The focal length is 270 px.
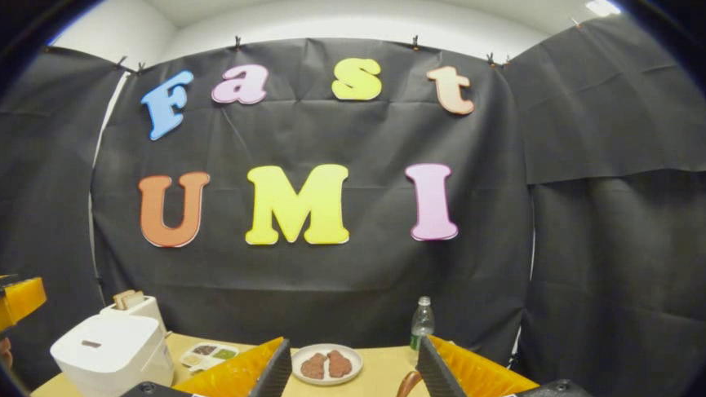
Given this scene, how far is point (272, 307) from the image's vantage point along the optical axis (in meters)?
0.81

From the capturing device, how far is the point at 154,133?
81.2 centimetres

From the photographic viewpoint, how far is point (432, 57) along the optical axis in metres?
1.05

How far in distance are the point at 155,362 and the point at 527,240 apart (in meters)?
1.28

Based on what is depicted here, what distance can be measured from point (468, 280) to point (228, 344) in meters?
0.90

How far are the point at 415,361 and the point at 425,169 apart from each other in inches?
29.04

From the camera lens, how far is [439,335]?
2.704 ft

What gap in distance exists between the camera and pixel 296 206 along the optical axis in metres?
0.90

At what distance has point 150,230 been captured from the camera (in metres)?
0.76

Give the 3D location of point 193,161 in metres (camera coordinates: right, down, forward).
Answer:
(-0.608, -0.191, 0.857)

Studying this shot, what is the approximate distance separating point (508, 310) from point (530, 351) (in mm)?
249

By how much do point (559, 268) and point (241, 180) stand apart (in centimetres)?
122.6

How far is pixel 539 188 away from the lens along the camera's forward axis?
84.7cm

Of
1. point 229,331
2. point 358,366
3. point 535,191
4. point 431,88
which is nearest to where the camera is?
point 358,366

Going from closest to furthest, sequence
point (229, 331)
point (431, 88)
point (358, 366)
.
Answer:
point (358, 366) → point (229, 331) → point (431, 88)

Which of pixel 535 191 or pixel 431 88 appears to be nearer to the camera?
pixel 535 191

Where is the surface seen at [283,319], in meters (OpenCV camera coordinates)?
(-0.251, 0.477, 0.806)

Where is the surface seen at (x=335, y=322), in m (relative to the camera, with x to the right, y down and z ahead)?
(-0.062, 0.492, 0.820)

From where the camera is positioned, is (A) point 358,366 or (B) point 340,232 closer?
(A) point 358,366

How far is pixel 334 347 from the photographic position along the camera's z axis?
67.0 cm

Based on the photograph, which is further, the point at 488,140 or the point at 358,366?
the point at 488,140

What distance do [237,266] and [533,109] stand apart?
1380 millimetres

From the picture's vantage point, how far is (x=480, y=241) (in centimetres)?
89.6
